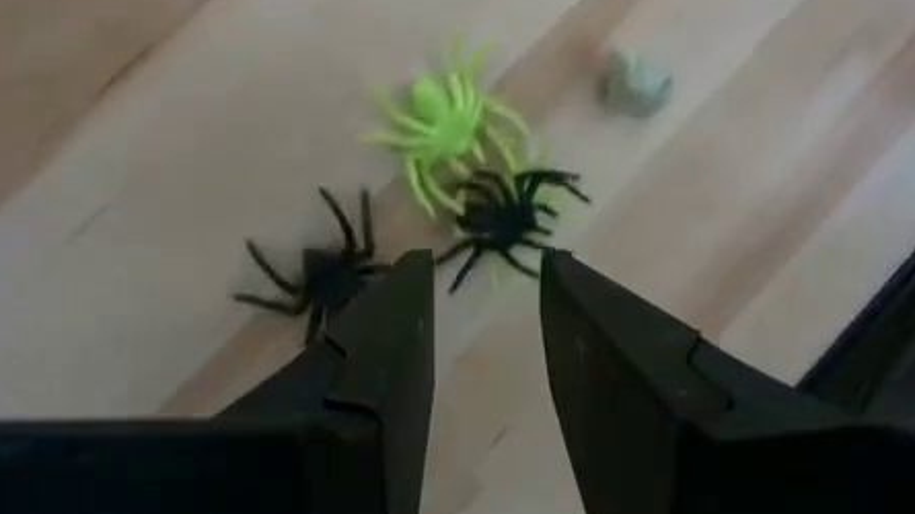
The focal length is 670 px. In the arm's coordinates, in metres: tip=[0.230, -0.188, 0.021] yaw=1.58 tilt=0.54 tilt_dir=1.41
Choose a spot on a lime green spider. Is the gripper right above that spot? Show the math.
Lime green spider: at (449, 116)
Spot straight below the gripper: (418, 218)
Error right in the picture: about 0.006 m
Error up in the picture: about 0.020 m
Picture right, in the arm's axes = (cos(yaw), sin(yaw)) = (cos(1.58), sin(1.58)) = (-0.009, 1.000)
Picture up, in the arm's axes = (-sin(yaw), cos(yaw)) = (-1.000, -0.009)
Move = error right * picture right + error up * picture up = 0.006 * (-0.009, 1.000) + 0.020 * (-1.000, -0.009) = (-0.020, 0.006) m
Goal = tip + move = (0.230, -0.188) + (-0.020, 0.006) = (0.210, -0.182) m
Distance to move = sqrt((-0.020)^2 + 0.006^2) = 0.021 m
Lined up (within 0.02 m)? 0.021 >= 0.02, so no
